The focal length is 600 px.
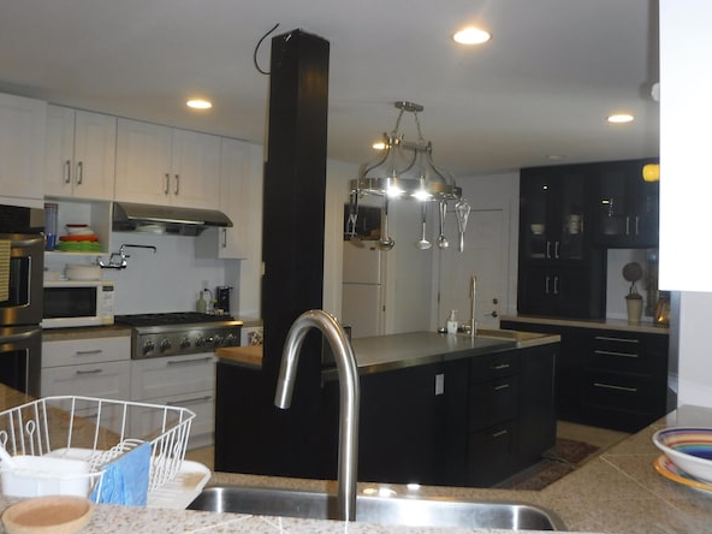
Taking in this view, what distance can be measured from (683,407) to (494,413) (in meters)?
1.75

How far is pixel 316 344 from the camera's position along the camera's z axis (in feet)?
8.09

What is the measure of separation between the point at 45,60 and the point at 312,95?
1.42m

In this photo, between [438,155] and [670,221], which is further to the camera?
[438,155]

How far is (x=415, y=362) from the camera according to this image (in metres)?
2.93

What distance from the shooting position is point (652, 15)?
2.21 meters

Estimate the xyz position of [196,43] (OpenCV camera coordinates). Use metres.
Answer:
(-0.70, -0.98, 2.66)

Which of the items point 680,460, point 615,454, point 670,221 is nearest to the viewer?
point 670,221

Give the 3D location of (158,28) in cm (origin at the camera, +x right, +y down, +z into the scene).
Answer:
(-82, -99, 249)

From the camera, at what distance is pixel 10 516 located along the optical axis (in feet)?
2.08

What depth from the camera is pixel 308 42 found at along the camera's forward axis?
2503 mm

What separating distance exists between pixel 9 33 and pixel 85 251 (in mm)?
1693

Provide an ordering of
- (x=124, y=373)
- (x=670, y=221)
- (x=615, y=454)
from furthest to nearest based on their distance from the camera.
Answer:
(x=124, y=373)
(x=615, y=454)
(x=670, y=221)

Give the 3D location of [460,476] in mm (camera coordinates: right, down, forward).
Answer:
(559, 1128, 3244)

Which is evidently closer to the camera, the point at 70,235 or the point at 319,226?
the point at 319,226

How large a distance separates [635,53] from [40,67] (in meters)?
2.84

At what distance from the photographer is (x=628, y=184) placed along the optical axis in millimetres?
5189

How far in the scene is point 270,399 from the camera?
100.0 inches

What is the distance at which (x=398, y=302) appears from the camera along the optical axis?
621cm

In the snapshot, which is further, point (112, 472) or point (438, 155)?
point (438, 155)

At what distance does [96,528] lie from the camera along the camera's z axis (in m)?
0.64

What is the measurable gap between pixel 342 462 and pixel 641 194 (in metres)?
4.97

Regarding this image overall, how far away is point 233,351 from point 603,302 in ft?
13.0
